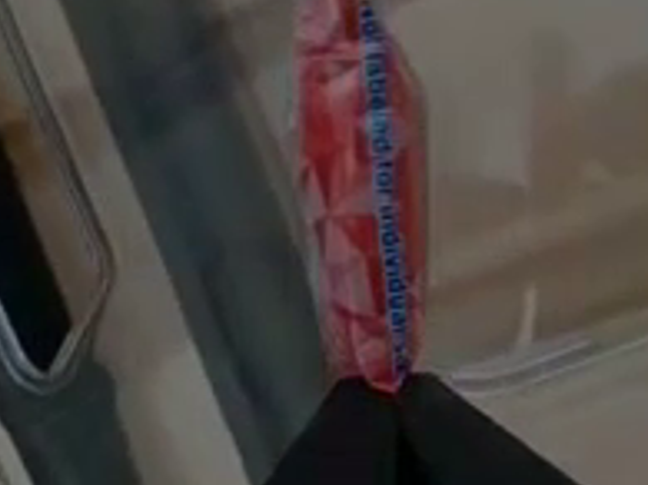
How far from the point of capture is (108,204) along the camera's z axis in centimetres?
23.1

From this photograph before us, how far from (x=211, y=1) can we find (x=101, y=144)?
1.54 inches

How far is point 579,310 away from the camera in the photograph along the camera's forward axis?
203mm

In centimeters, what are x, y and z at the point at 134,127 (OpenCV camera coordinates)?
(-3.7, -2.2, 20.8)

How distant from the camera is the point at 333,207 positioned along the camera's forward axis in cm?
10.3

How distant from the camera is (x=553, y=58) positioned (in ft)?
0.659

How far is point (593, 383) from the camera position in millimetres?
204

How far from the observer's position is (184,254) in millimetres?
205

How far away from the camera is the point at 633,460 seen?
0.203 m

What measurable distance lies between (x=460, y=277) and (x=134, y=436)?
0.262ft

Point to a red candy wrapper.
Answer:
(363,151)

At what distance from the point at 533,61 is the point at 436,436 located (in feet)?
0.415

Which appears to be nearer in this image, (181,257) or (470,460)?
(470,460)

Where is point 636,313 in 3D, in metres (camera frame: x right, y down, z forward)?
(0.057, 0.013, 0.201)

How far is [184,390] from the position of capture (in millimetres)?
227

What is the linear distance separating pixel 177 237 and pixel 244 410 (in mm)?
35
